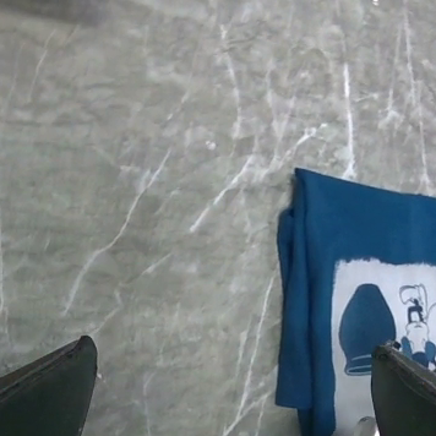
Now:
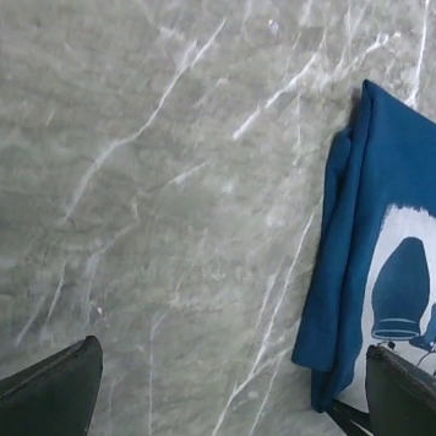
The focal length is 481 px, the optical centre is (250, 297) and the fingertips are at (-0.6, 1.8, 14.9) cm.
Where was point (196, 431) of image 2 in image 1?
out of view
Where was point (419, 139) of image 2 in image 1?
[356, 202]
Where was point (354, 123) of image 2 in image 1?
[294, 201]
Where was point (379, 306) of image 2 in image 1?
[347, 347]
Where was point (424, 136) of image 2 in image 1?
[361, 199]
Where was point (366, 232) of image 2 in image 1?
[321, 286]
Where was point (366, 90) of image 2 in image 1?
[297, 174]
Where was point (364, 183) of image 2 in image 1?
[309, 247]
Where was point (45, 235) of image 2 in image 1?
[52, 325]
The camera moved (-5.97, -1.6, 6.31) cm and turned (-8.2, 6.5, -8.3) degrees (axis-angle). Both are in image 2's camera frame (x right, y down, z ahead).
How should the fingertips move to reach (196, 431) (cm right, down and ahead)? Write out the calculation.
In image 1: out of view, so can't triangulate
Estimated depth ≈ 28.1 cm
Right of the camera = (x - centre x) · depth / focal length = (196 - 250) · 28.1 / 481 = -3.2 cm
Down from the camera = (y - centre y) · depth / focal length = (431 - 297) · 28.1 / 481 = 7.8 cm
From the fingertips = (right, down, depth) - fingertips = (-3.2, 7.8, 28.1) - (-0.6, 1.8, 14.9) = (-2.6, 6.0, 13.2) cm
Is that point where the fingertips would close? no
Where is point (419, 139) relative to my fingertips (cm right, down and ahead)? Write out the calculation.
In image 1: (356, 202)
Lens distortion: small
Without the rotation = (356, 202) rotated by (8.2, -6.5, 8.3) degrees = (321, 144)
Parallax in x = 321 - 419 = -98 px
Pixels from centre = 321 - 250 = 71 px
Depth = (focal length · move right - pixels from centre · move ahead) / parallax = (481 · (-5.97) - 71 · 6.31) / (-98) = (-2871.57 - 448.01) / (-98) = -3319.58 / (-98) = 33.9 cm
Right of the camera = (x - centre x) · depth / focal length = (419 - 250) · 33.9 / 481 = 11.9 cm
Down from the camera = (y - centre y) · depth / focal length = (139 - 297) · 33.9 / 481 = -11.1 cm
From the fingertips = (right, down, depth) - fingertips = (11.9, -11.1, 33.9) - (-0.6, 1.8, 14.9) = (12.5, -12.9, 19.0) cm
Is that point where the fingertips would close? no
